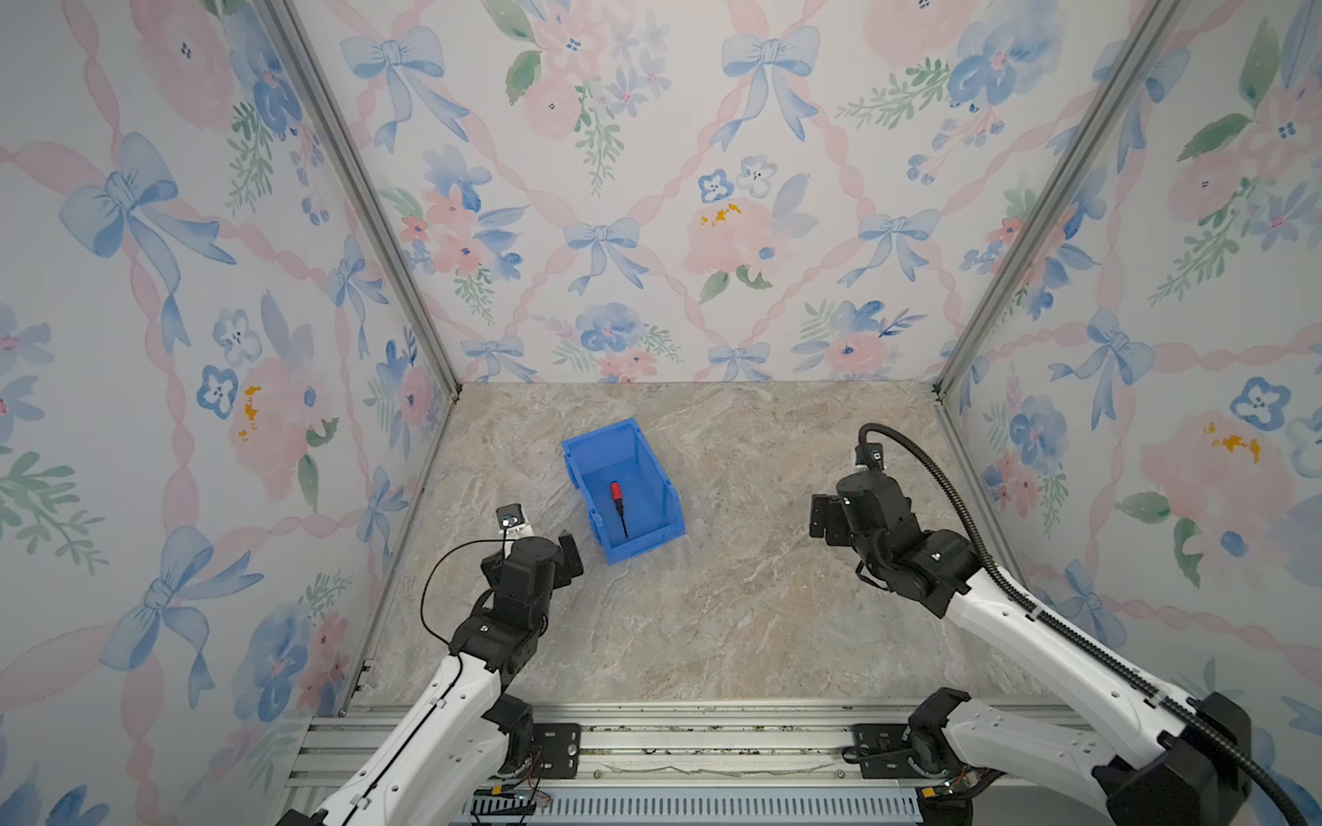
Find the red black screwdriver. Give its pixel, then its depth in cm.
(617, 491), 102.3 cm
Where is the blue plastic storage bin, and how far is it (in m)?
(620, 451), 1.051 m
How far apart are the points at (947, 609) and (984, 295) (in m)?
0.793
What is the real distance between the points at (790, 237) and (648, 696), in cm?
84.7
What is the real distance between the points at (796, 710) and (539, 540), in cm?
50.2
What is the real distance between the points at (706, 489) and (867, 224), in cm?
58.8
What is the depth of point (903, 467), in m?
1.077
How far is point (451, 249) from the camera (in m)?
0.990
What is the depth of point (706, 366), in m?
1.224
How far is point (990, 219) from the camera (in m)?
0.945
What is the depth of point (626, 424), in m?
1.014
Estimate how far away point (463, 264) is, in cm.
101.4
